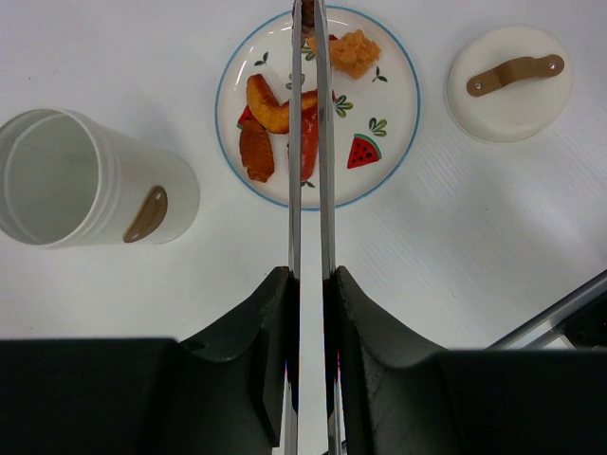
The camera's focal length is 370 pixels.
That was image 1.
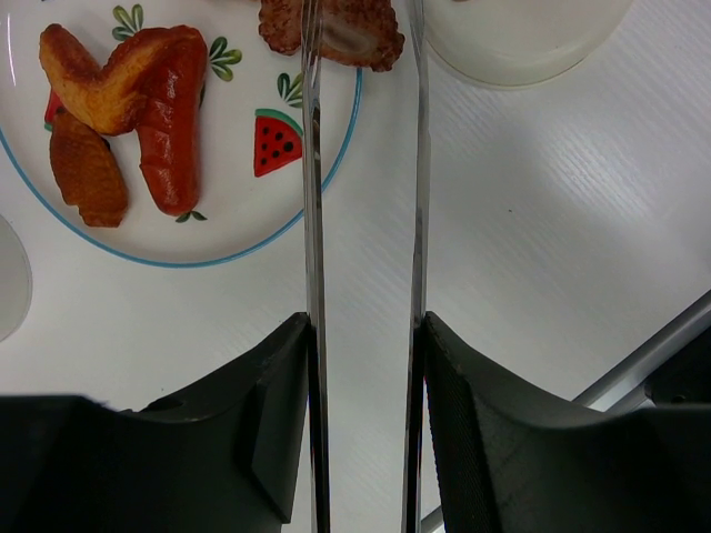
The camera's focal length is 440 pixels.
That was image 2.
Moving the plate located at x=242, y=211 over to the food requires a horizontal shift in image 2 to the left.
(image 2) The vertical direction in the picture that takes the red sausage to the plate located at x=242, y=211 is down.
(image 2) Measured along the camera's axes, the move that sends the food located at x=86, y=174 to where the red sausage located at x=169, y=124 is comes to 5.4 cm right, 2.0 cm up and 2.0 cm back.
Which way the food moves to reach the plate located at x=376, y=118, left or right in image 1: right.
